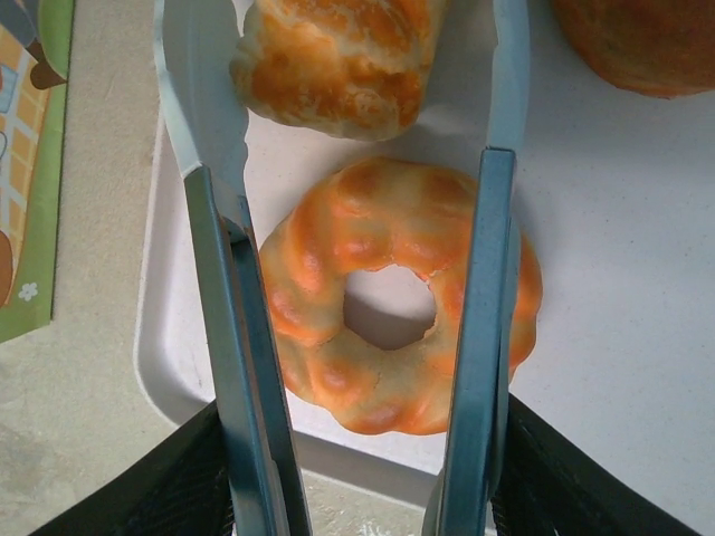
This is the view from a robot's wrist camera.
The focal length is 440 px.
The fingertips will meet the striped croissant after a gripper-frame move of 0.8 cm to the left, 6.7 cm up and 6.4 cm forward.
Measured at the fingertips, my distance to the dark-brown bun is 12.3 cm.
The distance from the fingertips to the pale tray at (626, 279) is 12.2 cm.
